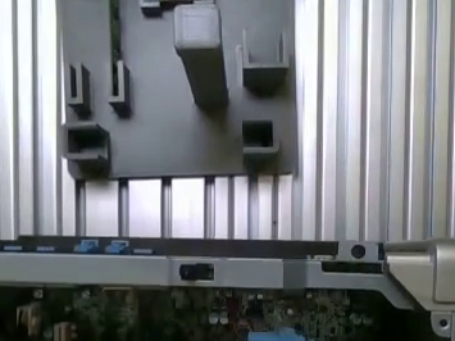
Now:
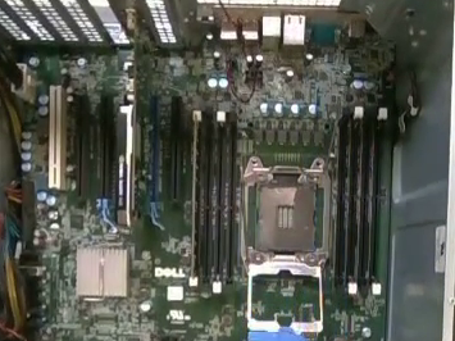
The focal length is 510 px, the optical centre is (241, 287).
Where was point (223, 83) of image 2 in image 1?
[224, 321]
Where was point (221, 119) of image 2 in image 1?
out of view
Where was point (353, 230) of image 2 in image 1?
out of view
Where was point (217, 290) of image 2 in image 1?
out of view
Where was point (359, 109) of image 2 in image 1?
out of view
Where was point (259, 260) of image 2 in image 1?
out of view
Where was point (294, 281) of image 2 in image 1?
out of view
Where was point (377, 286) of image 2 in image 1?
out of view
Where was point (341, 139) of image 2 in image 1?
out of view
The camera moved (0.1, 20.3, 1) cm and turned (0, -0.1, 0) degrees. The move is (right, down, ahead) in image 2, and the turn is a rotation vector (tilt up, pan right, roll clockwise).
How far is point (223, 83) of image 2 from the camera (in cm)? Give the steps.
Match in image 1: (224, 321)
Lens distortion: small
With the camera's turn undone = (224, 321) rotated by (0, 0.1, 0) degrees = (225, 321)
Disparity in y = 321 - 83 = 238 px
Pixels from centre = 321 - 287 = 34 px
Depth = (focal length * move down - pixels from centre * move ahead) / disparity = (510 * 20.3 - 34 * 1) / 238 = (10353 - 34) / 238 = 10319 / 238 = 43.4 cm
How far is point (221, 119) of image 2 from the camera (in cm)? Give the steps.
Match in image 1: out of view, so can't triangulate
Estimated depth ≈ 42.4 cm
